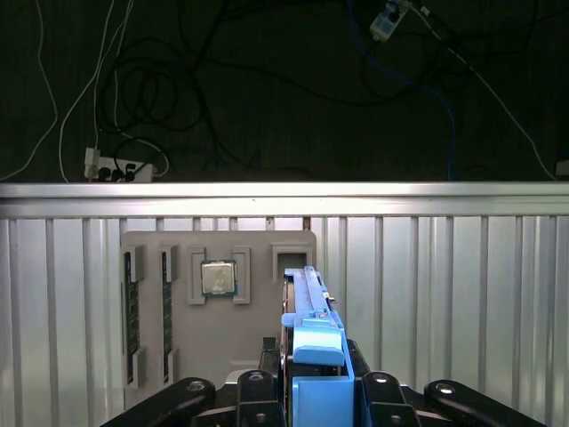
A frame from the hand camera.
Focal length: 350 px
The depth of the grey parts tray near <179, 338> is thirty-eight centimetres.
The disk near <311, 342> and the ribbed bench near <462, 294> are thirty-four centimetres apart.
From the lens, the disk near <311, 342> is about twelve centimetres away.
